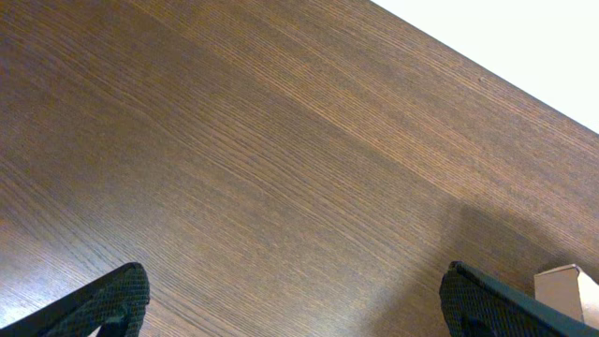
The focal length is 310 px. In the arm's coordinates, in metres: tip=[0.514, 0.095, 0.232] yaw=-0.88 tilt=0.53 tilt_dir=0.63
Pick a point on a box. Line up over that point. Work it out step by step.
Box: at (566, 290)
Where the gripper would land: (291, 215)
Gap right in the image ~ 0.285 m
Gap up in the image ~ -0.075 m
Image right, in the arm's axes = (cos(yaw), sin(yaw)) = (cos(-0.88), sin(-0.88)) = (0.637, -0.771)
Image up, in the arm's axes = (-sin(yaw), cos(yaw)) = (0.771, 0.637)
Move = gap right * image right + gap up * image up = 0.285 * (0.637, -0.771) + (-0.075) * (0.771, 0.637) = (0.124, -0.268) m
New position = tip + move = (0.514, 0.095) + (0.124, -0.268) = (0.638, -0.173) m
Distance to move = sqrt(0.124**2 + (-0.268)**2) = 0.295 m
Already lined up (within 0.02 m)? 0.295 >= 0.02, so no
